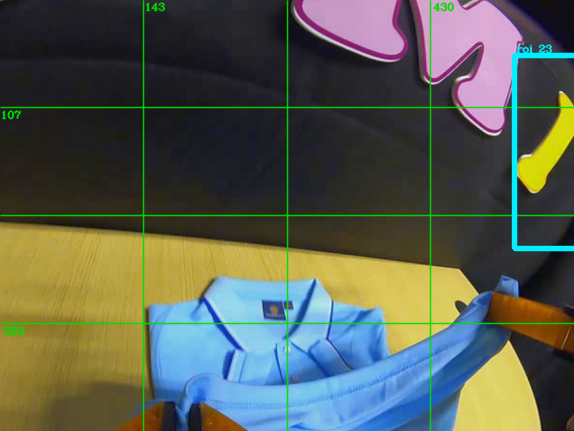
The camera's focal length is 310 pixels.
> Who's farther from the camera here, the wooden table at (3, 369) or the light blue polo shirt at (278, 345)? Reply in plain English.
The more distant is the light blue polo shirt.
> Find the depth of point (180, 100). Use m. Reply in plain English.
Approximately 0.236 metres.
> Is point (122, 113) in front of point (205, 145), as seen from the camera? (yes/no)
Yes.
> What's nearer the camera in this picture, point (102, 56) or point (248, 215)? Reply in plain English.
Point (102, 56) is nearer.
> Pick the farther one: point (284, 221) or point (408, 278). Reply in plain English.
It's point (408, 278).
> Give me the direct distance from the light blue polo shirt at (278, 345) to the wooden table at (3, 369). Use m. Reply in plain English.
It's about 0.286 metres.
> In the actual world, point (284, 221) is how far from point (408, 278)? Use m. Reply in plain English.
approx 0.295 metres
